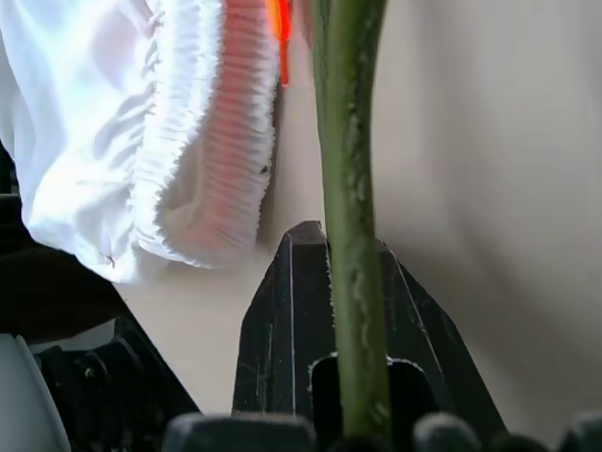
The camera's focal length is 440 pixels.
Distance of the surface at (525, 290) from the lens?
=> approx. 8.5 centimetres
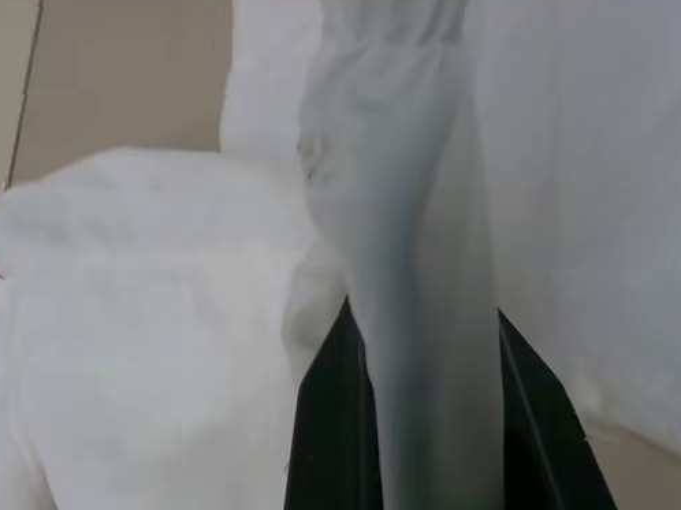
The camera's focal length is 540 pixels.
Distance of the surface at (36, 356) from the lens?
=> approx. 18.4 centimetres
